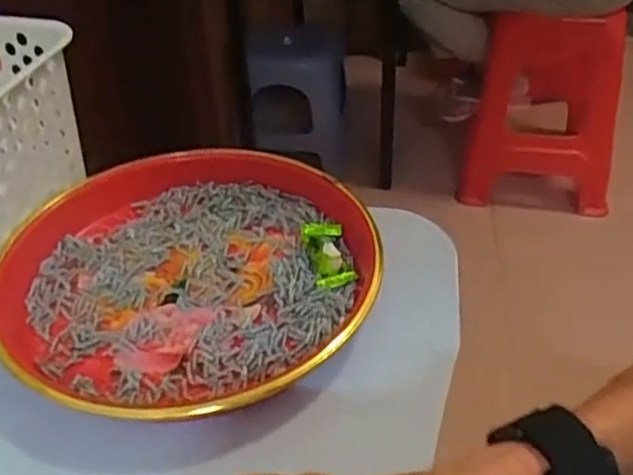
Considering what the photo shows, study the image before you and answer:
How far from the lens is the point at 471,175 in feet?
6.453

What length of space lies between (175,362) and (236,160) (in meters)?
0.162

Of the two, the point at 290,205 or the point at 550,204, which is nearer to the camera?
the point at 290,205

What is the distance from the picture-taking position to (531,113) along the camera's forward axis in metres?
2.163

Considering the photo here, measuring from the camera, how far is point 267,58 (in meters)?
1.825

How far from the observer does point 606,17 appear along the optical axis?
1479 millimetres

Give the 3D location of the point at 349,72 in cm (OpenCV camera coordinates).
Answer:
(10.2, -50.2, 211.2)

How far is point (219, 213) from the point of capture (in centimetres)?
46.7

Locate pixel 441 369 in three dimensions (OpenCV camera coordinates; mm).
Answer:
(65, 69, 358)

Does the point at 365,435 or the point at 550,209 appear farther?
the point at 550,209

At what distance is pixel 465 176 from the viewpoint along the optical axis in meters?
1.973

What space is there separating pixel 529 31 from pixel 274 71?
0.653m

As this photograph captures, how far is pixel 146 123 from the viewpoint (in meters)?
1.867

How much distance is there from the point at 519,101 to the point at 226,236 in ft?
4.972

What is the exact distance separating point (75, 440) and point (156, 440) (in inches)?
1.62

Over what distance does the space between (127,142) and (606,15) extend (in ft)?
4.019

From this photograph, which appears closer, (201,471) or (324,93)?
(201,471)

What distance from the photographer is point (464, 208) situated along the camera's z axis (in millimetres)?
1751

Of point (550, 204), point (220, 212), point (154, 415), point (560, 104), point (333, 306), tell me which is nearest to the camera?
point (154, 415)

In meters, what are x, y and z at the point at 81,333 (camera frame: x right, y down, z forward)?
(-0.131, 0.054, 0.390)

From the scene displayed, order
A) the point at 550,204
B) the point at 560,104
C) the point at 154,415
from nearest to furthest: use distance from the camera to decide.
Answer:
1. the point at 154,415
2. the point at 550,204
3. the point at 560,104

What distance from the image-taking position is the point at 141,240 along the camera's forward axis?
449 millimetres

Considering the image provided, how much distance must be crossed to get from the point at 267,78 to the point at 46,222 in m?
1.462
